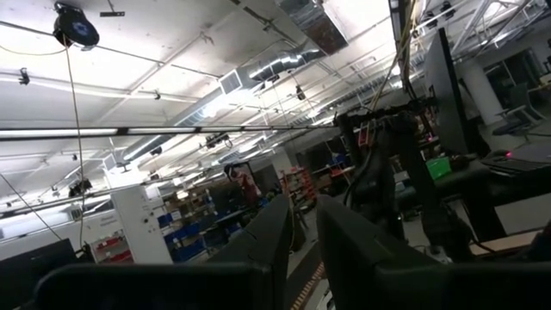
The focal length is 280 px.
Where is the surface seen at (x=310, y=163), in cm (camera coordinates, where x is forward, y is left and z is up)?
(508.1, -59.0, -10.1)

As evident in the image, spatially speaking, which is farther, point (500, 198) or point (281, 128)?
point (281, 128)

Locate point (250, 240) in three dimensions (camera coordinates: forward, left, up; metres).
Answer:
(0.068, 0.007, -0.020)

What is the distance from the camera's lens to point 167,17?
100.07 inches

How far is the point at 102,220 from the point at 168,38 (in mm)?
3530

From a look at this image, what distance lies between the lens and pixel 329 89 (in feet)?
16.964

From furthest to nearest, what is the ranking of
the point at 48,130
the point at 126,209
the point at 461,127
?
the point at 126,209
the point at 48,130
the point at 461,127

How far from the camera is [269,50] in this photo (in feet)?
11.958

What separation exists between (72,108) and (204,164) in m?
2.383

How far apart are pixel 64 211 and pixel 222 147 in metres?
2.806

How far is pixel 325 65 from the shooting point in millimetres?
4461

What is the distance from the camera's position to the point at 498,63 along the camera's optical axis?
13.960 feet

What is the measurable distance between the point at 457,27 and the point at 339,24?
7.576 ft

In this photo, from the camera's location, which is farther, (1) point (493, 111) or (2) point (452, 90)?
(1) point (493, 111)

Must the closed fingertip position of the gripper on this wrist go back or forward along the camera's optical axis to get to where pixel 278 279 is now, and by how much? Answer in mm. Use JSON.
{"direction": "back", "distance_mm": 48}

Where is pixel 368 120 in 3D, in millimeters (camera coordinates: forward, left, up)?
(1162, -380, 153)

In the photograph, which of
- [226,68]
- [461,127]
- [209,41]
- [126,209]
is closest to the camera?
[461,127]

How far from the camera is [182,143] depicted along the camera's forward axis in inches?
197.61

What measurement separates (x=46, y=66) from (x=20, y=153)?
6.076 ft

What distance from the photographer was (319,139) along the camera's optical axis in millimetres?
5165

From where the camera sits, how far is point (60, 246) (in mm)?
2657

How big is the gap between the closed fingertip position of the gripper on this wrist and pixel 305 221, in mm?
4811

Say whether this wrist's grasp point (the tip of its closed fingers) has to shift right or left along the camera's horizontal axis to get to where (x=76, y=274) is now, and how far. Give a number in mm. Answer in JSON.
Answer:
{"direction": "left", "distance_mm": 36}

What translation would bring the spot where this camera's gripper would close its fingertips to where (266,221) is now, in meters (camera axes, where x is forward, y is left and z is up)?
(-0.030, 0.013, 0.001)

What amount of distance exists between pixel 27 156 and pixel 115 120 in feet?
4.133

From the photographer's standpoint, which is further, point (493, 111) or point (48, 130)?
point (493, 111)

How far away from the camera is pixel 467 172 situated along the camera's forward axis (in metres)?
0.973
